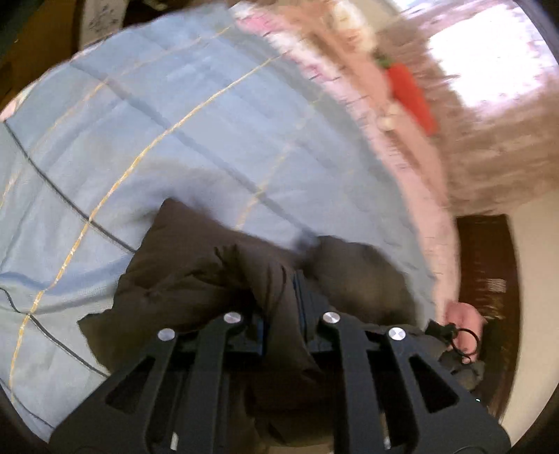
How far are the red carrot-shaped toy located at (412, 95) and the pink printed sheet located at (412, 174) from each other, in millimeters?
479
Given the light blue checked quilt located at (195, 115) and the red carrot-shaped toy located at (412, 95), return the one farther from the camera.
red carrot-shaped toy
Find the depth of the pink printed sheet located at (412, 174). Answer in millimeters.
824
Which is the more distant of the surface at (279, 137) and the surface at (329, 173)?
surface at (329, 173)
Please estimate how far the light blue checked quilt located at (195, 115) lies from the surface at (261, 59). Answer in millimeters.
275
Depth estimate for the surface at (344, 200), please. Answer in millimeters.
433
